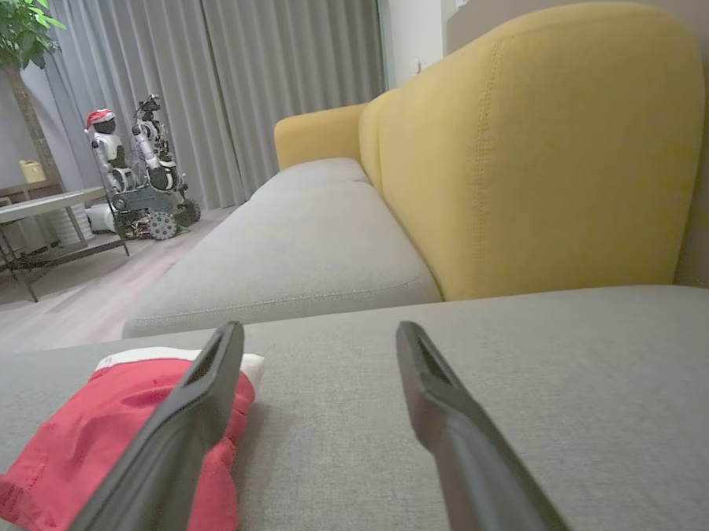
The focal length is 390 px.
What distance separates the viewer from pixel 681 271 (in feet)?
1.906

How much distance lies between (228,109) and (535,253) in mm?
3492

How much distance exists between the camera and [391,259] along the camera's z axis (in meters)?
0.699

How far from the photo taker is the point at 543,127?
1.649ft

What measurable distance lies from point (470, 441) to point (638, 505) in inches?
7.83

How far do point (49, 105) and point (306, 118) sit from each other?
7.677ft

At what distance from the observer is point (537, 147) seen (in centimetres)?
50.9

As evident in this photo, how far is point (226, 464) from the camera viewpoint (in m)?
0.215

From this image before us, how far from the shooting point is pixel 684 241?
1.877 ft

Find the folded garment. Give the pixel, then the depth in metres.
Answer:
(102,428), 0.220 metres

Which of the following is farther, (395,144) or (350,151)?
(350,151)

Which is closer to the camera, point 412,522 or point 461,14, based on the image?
point 412,522

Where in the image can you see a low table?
(31, 215)

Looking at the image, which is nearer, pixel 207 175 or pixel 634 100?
pixel 634 100

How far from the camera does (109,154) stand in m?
3.172

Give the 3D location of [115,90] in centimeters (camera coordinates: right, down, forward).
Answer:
(-211.6, -155.8, 337.0)

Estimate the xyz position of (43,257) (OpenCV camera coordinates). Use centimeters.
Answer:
(-203.5, -6.2, 235.7)

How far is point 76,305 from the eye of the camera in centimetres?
165.7

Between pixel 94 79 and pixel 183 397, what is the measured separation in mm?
4302
